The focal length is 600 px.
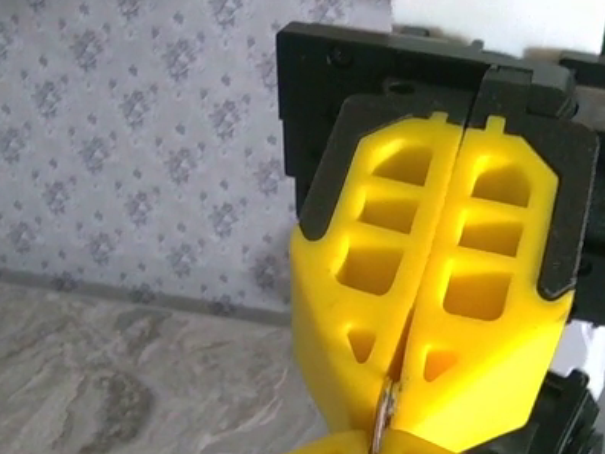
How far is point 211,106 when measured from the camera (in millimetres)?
739

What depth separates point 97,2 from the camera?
727 millimetres

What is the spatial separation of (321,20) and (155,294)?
42.9 centimetres

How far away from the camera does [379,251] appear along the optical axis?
0.107 m

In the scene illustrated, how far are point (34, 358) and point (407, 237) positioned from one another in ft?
2.067

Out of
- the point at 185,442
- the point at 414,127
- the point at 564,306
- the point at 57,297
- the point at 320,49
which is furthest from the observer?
the point at 57,297

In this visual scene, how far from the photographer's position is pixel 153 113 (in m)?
0.760

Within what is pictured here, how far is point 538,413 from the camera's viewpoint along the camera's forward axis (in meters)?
0.374

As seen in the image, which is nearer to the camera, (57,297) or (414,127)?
(414,127)

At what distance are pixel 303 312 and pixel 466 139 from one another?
1.83 inches

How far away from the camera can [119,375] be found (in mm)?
625

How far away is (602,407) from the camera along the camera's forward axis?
1.963 ft

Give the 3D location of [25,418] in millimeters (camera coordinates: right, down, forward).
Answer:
(-250, 173, 560)

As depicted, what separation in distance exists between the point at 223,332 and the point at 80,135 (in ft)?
1.038

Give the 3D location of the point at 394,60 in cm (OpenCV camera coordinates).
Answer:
(2.1, -3.8, 13.7)

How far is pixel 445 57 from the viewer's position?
0.437 ft

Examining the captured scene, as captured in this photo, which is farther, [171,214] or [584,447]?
[171,214]

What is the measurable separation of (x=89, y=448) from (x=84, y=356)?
0.472 feet

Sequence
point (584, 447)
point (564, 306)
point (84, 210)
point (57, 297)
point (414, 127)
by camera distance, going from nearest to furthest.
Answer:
1. point (564, 306)
2. point (414, 127)
3. point (584, 447)
4. point (57, 297)
5. point (84, 210)

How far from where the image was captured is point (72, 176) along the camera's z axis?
32.10 inches

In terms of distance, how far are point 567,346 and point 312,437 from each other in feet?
0.856

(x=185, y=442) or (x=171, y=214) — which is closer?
(x=185, y=442)

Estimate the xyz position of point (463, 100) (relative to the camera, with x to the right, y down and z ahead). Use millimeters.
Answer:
(35, -28, 129)
